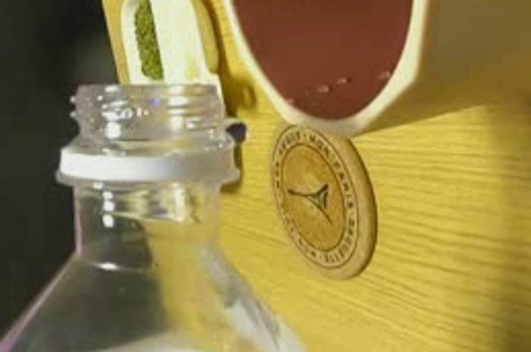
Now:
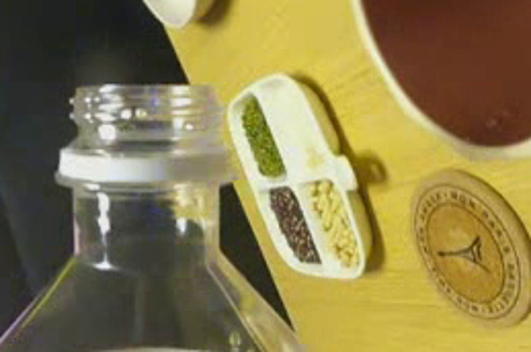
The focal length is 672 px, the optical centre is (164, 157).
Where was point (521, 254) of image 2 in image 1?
[363, 213]
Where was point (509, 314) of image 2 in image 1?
[343, 267]
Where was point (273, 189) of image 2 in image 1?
hidden
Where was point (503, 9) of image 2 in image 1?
out of view
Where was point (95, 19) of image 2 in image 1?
out of view
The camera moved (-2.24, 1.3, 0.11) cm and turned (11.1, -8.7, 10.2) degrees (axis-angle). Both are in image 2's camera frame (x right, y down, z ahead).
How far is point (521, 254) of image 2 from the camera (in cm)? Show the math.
Match in image 1: (363, 213)
Lens distortion: too large to triangulate
Estimated depth ≈ 29.3 cm
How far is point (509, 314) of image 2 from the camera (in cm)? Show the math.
Match in image 1: (343, 267)
Lens distortion: too large to triangulate
Estimated depth ≈ 31.4 cm
